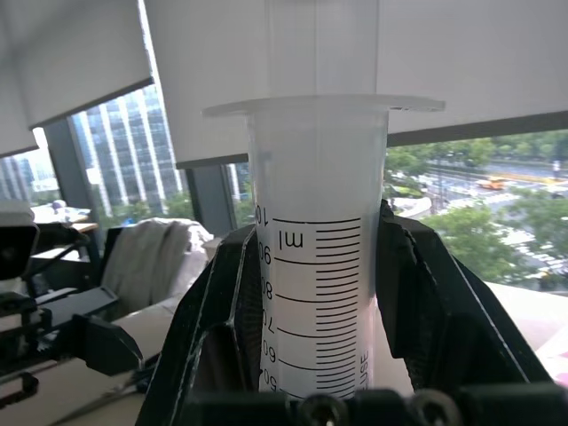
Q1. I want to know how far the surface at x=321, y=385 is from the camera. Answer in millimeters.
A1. 92 millimeters

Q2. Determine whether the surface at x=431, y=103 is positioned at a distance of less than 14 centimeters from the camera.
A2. yes

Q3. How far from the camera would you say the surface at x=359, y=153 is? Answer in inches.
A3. 3 inches

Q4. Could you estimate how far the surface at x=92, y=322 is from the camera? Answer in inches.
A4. 8 inches

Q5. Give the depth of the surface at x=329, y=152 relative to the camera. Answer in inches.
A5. 3 inches

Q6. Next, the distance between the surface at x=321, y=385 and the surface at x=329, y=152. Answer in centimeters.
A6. 6 centimeters

